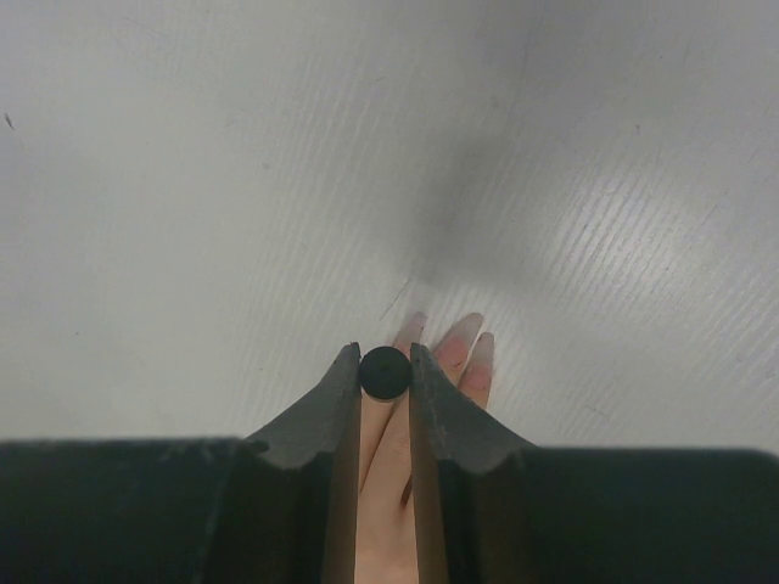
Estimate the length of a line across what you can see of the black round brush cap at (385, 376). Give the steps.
Physical size ~ 1.4 cm
Endpoints: (385, 347), (385, 402)
Apparent size = 402 - 347 = 55 px
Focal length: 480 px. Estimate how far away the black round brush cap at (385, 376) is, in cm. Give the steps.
Depth = focal length * physical size / apparent size = 480 * 1.4 / 55 = 12.2 cm
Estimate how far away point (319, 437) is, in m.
0.08
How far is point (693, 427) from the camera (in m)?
0.19
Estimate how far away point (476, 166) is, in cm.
17.6
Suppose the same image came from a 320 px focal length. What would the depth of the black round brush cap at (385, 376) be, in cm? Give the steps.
Depth = focal length * physical size / apparent size = 320 * 1.4 / 55 = 8.1 cm
